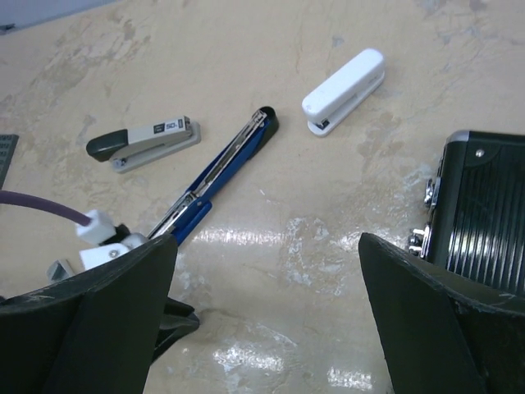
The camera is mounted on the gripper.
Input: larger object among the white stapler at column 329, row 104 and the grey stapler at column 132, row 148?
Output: The grey stapler.
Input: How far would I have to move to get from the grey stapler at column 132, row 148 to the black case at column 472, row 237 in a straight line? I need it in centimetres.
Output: About 40.3 centimetres.
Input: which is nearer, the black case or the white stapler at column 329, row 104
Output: That would be the black case.
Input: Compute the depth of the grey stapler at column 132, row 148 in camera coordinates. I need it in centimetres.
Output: That's 43.5 centimetres.
